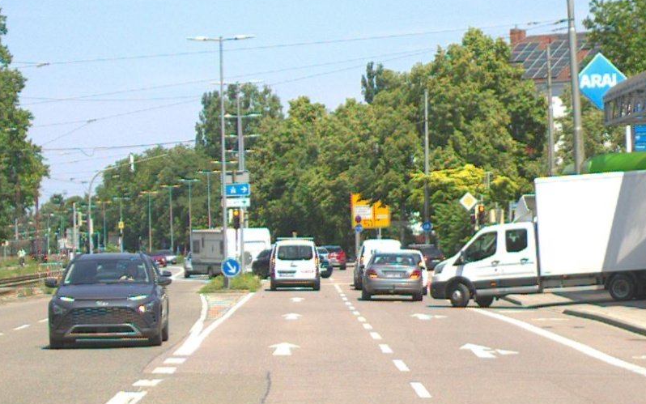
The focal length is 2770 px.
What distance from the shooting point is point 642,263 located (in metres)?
72.1

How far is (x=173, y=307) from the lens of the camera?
43501 millimetres

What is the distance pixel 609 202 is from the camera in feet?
238

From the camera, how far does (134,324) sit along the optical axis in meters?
43.2

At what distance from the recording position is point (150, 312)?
4314cm
